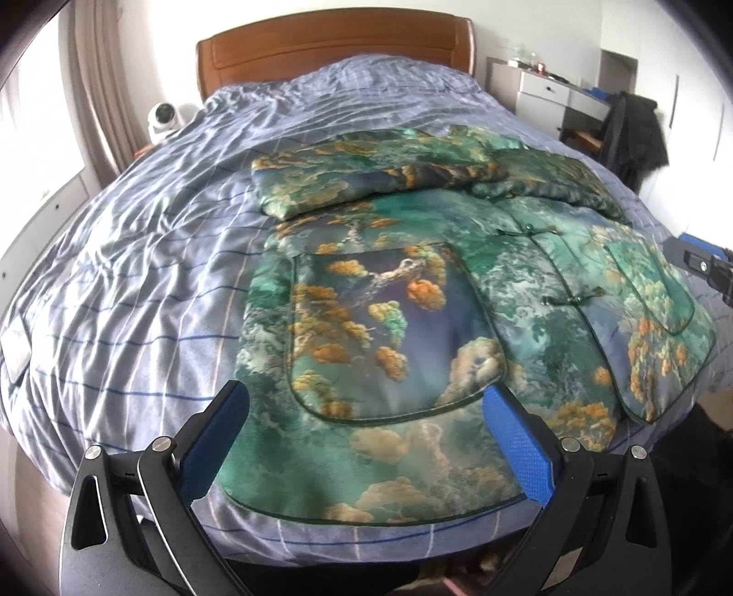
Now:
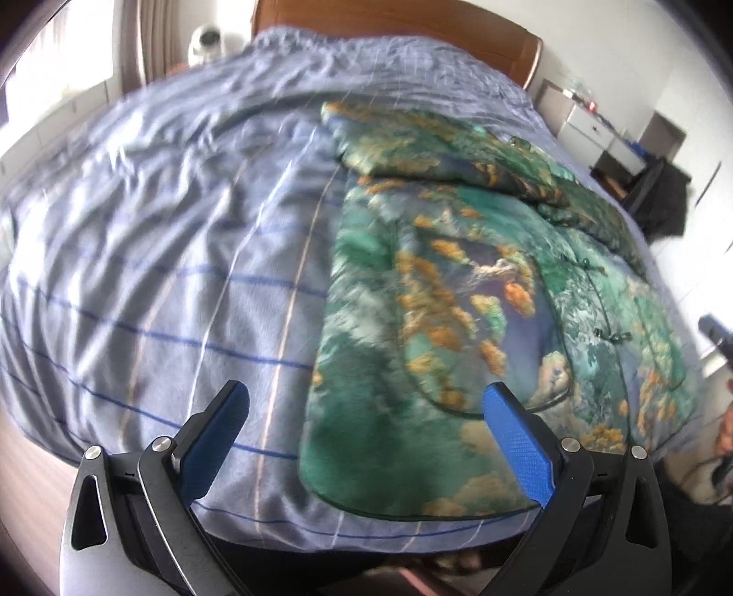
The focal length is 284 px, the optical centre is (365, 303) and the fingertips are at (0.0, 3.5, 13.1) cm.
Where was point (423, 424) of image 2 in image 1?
[310, 435]
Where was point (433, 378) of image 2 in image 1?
[314, 393]
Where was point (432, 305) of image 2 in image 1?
[320, 326]
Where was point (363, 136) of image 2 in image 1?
[275, 185]
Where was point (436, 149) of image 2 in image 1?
[347, 171]
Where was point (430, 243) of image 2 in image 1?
[329, 267]
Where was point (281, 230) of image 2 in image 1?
[212, 291]
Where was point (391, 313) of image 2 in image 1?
[281, 342]
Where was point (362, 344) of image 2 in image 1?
[253, 373]
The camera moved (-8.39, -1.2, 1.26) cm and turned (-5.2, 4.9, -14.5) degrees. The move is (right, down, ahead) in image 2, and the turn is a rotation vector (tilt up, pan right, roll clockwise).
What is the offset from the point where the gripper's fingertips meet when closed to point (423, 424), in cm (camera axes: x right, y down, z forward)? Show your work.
Match in image 1: (310, 435)
Lens distortion: too large to triangulate
Depth by eye ≈ 12.5 cm
Right of the camera ≈ 2.8 cm
Down from the camera ≈ 5.8 cm
From the fingertips = (right, down, depth) - fingertips = (2.8, 5.8, 12.5) - (0.0, 3.5, 13.1) = (2.8, 2.3, -0.6) cm
Between the fingers? no
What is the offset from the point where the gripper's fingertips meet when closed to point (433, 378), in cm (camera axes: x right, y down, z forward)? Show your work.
Match in image 1: (314, 393)
Lens distortion: small
Corrected for the turn = (314, 393) rotated by (5.2, -4.9, 14.5) degrees = (272, 349)
Shift in x = 272 - 433 = -161 px
Pixels from centre = 272 - 365 = -93 px
Depth = (focal length × move right - pixels from centre × move ahead) / shift = (284 × (-8.39) - (-93) × 1.26) / (-161) = (-2382.76 - (-117.18)) / (-161) = -2265.58 / (-161) = 14.1 cm
Right of the camera ≈ 3.5 cm
Down from the camera ≈ 3.9 cm
From the fingertips = (right, down, depth) - fingertips = (3.5, 3.9, 14.1) - (0.0, 3.5, 13.1) = (3.5, 0.4, 1.0) cm
Between the fingers? maybe
